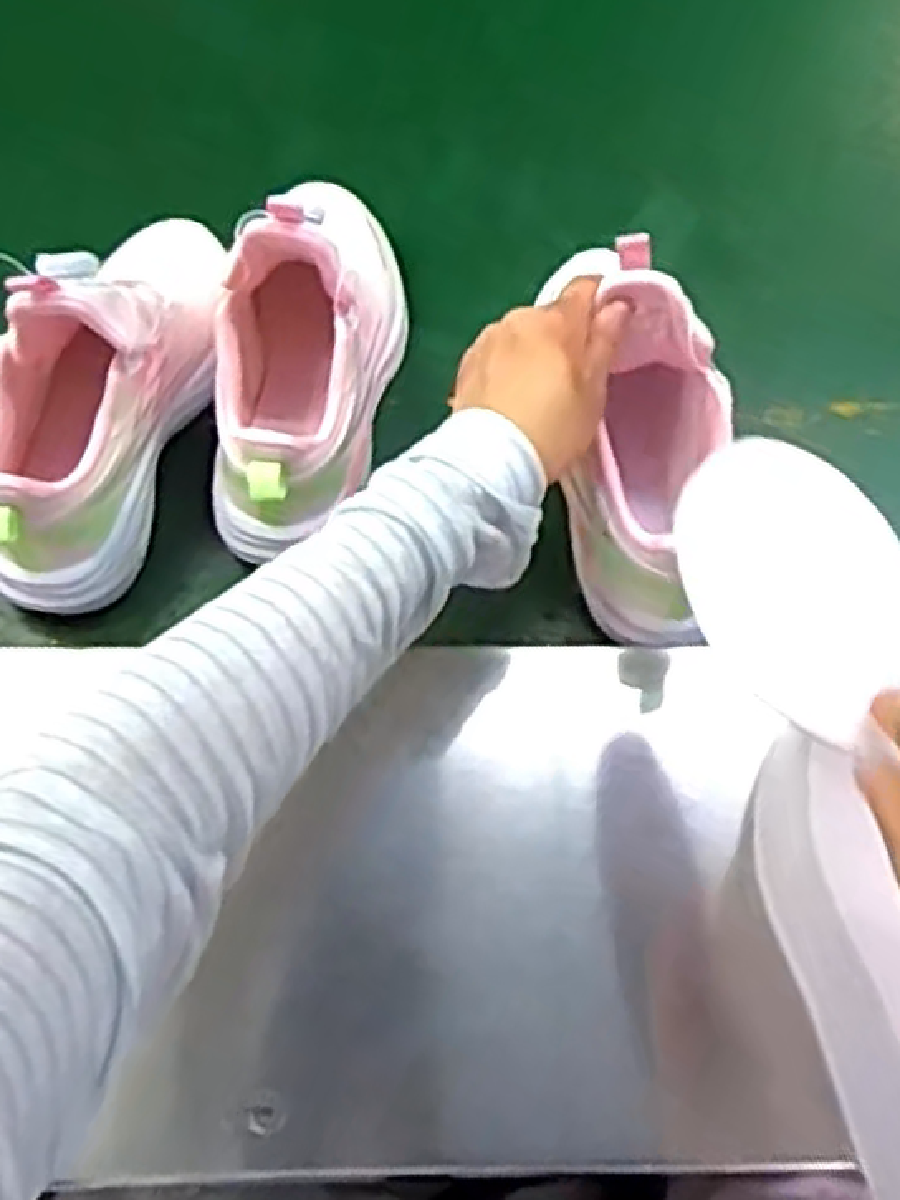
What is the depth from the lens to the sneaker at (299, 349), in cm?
64.2
